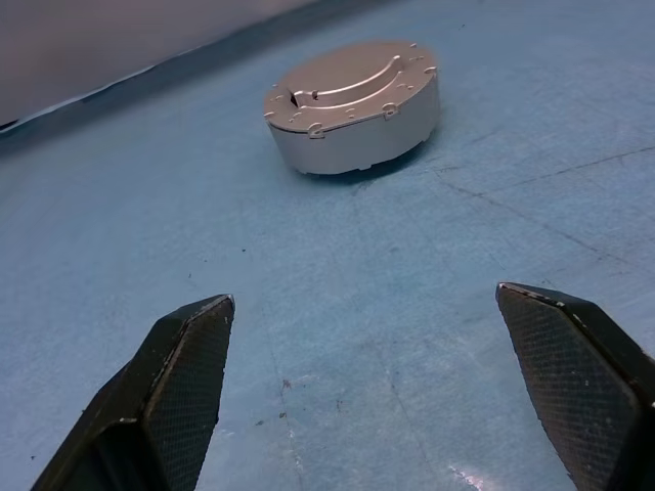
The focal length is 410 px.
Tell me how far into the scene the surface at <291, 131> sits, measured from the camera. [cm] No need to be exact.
21 centimeters
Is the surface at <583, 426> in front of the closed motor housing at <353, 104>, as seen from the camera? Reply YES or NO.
YES
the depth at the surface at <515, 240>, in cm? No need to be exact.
17 centimeters
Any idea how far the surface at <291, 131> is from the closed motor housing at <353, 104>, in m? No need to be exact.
0.04 meters
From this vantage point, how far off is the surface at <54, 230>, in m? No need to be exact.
0.27 meters
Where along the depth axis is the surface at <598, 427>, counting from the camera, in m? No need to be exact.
0.07 meters
